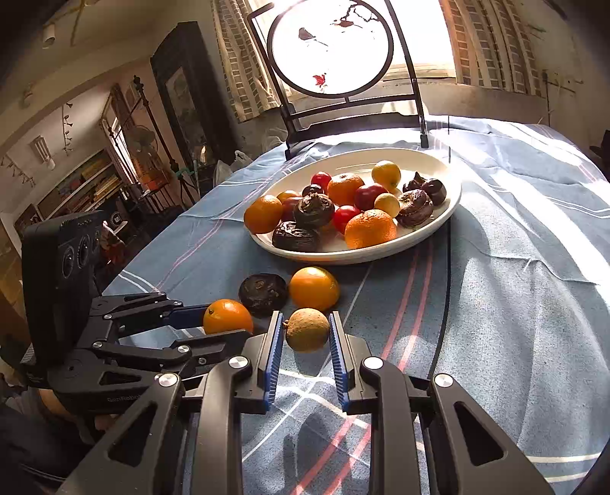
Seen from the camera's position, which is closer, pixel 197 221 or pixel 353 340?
pixel 353 340

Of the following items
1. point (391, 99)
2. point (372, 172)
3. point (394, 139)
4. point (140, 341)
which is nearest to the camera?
point (140, 341)

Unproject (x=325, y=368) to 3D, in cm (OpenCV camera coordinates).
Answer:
(1.2, 7.1, 14.2)

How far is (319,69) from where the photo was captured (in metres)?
0.427

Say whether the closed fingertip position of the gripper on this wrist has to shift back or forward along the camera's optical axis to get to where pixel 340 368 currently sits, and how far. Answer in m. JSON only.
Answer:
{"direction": "back", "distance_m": 0.047}

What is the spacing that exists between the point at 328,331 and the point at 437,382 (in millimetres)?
65

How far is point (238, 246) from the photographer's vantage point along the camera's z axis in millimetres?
303

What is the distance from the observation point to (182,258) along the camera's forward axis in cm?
33.5

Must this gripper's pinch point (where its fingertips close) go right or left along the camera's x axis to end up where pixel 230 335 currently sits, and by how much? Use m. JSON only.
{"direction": "left", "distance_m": 0.050}

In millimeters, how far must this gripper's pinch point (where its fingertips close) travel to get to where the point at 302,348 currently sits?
16

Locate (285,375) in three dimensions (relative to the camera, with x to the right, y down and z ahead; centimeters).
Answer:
(-1.5, 8.1, 14.9)

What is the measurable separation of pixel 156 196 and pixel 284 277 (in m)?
3.307

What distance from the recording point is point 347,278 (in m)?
0.201

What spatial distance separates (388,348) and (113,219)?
4593 mm

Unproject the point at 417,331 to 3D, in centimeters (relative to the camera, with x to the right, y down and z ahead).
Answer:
(7.5, 4.9, 14.2)

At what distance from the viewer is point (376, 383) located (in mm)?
72

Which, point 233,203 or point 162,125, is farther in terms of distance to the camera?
point 162,125

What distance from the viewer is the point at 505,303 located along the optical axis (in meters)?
0.121

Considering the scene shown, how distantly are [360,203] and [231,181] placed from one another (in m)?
0.410

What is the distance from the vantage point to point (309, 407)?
4.77 inches

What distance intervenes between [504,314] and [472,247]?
0.228 ft

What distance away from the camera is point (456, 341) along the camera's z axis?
4.82 inches

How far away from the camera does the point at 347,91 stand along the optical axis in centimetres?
44.8

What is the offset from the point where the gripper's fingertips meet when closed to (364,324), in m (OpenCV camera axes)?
(0.040, 0.010, 0.031)

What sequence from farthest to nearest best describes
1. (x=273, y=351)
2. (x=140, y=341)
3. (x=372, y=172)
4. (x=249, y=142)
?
(x=249, y=142)
(x=372, y=172)
(x=140, y=341)
(x=273, y=351)

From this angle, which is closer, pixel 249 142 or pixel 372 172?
pixel 372 172

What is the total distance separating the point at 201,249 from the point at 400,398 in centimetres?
34.0
